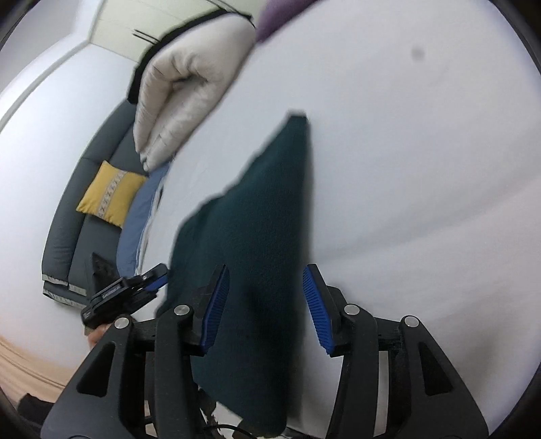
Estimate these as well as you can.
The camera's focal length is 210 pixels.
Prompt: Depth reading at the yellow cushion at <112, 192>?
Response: Roughly 122.8 cm.

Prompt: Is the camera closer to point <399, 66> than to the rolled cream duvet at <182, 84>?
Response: Yes.

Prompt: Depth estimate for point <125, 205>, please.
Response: Roughly 126.1 cm.

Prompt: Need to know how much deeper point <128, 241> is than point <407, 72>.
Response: Roughly 89.9 cm.

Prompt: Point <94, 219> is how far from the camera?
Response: Roughly 118.3 cm.

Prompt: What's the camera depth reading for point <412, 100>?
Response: Roughly 16.8 cm.

